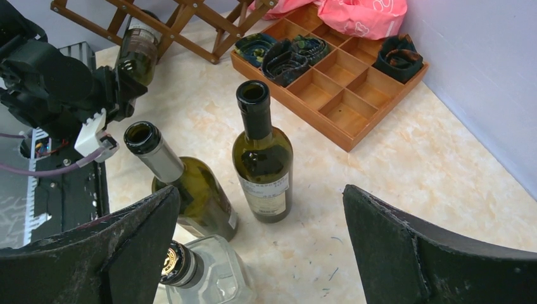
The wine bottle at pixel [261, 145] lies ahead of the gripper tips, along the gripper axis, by 116 mm.
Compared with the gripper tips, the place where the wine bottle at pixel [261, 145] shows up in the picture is higher.
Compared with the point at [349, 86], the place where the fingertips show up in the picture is lower.
